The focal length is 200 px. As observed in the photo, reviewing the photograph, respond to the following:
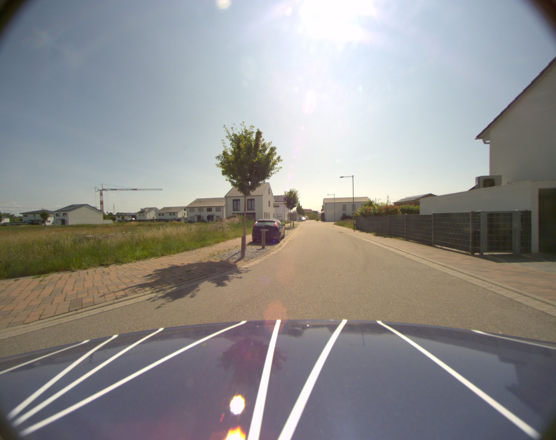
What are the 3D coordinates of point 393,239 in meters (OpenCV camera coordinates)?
(7.24, 1.07, 12.42)

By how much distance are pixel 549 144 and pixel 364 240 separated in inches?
342

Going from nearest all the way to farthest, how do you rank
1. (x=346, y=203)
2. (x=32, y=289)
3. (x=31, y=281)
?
(x=32, y=289) < (x=31, y=281) < (x=346, y=203)

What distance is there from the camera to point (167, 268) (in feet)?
22.1

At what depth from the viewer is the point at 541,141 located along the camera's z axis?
8.51 meters

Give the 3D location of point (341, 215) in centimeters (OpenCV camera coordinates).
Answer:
(1991, -211, 6265)

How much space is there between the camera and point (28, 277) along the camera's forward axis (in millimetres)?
5443

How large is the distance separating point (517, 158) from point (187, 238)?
57.0 feet

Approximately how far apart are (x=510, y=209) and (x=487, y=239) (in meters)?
1.74

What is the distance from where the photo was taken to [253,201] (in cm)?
4308

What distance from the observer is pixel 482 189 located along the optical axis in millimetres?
9898

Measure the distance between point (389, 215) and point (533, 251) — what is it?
7.93 metres

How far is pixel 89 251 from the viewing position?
7261mm

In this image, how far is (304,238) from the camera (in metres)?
15.3

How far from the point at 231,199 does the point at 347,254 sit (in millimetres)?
34887

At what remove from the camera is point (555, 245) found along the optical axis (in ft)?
21.3

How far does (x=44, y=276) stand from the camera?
18.4 feet

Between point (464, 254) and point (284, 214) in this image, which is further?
point (284, 214)

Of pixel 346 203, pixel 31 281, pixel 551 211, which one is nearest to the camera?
pixel 31 281

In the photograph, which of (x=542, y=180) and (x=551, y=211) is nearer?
(x=551, y=211)

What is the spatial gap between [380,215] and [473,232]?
8.66 m

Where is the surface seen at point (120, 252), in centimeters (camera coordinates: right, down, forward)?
(-624, 121, 770)

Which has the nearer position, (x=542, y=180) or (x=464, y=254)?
(x=464, y=254)
